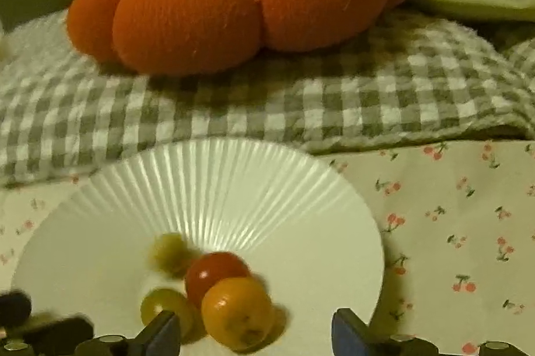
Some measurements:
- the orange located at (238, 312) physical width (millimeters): 34
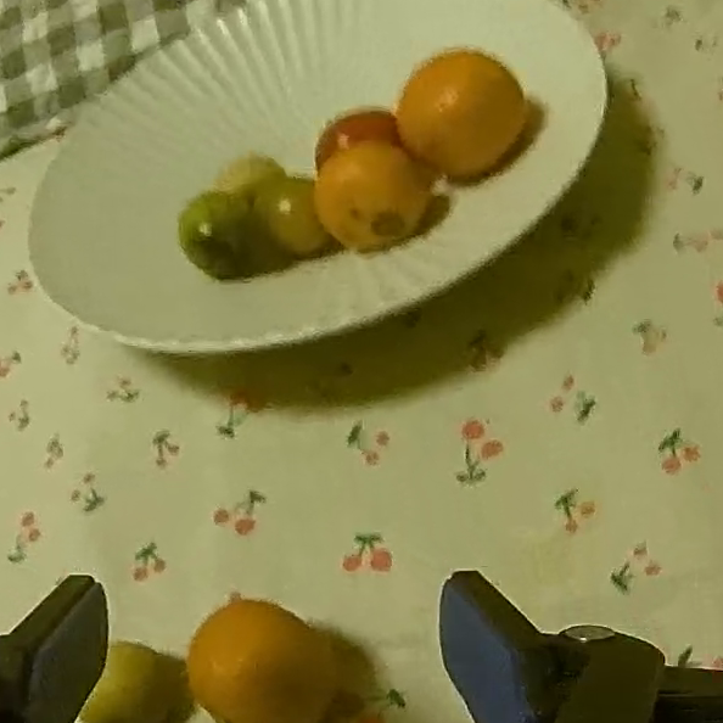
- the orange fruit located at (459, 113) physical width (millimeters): 40
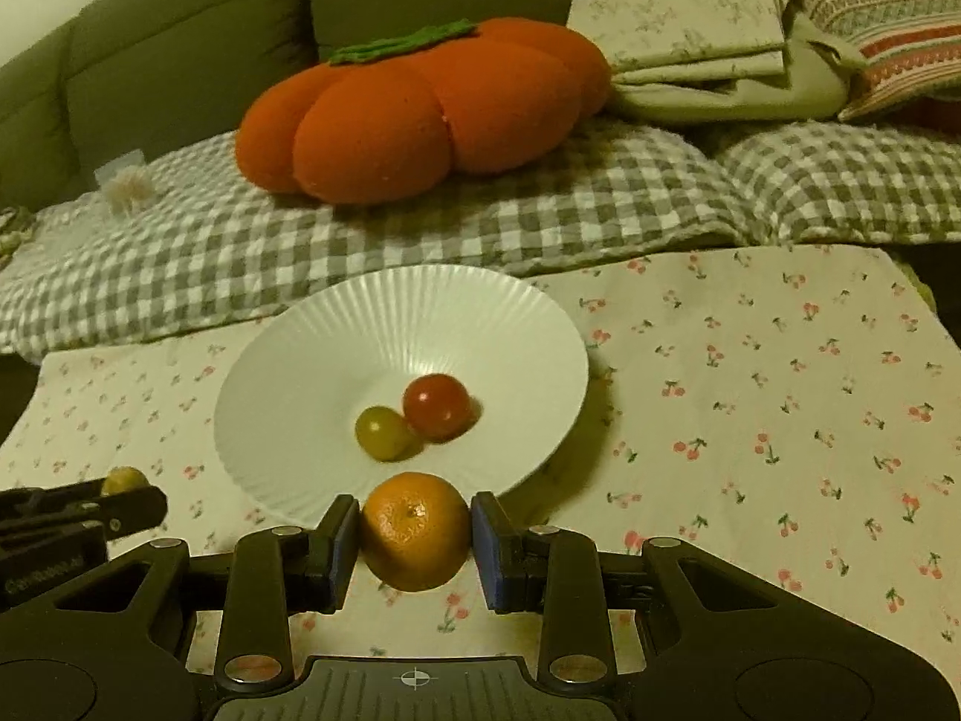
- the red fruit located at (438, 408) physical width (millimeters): 35
